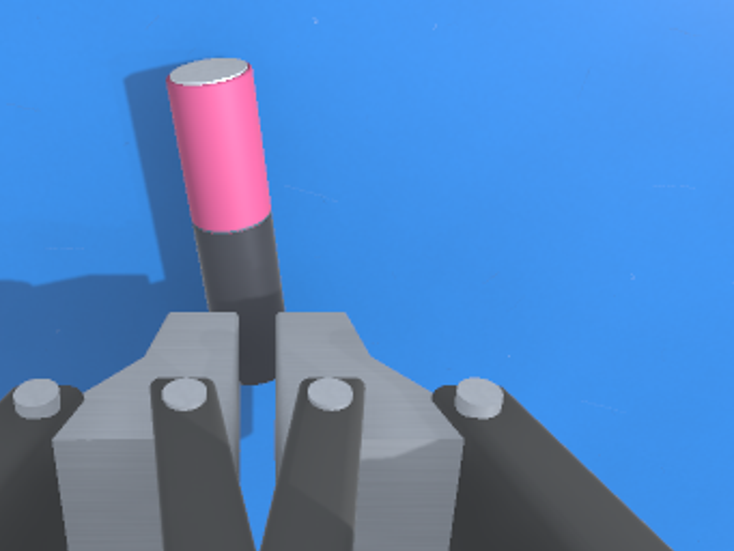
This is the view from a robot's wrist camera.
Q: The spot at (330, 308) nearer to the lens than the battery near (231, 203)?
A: No.
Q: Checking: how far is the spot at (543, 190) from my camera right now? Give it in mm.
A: Close to 116 millimetres.
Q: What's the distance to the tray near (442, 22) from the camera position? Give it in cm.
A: Maybe 10.2 centimetres.
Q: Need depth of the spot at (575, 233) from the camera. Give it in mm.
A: The spot at (575, 233) sits about 120 millimetres away.
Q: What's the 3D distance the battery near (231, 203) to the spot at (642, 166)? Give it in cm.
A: My estimate is 5.6 centimetres.
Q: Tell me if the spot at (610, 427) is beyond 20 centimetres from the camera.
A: No.
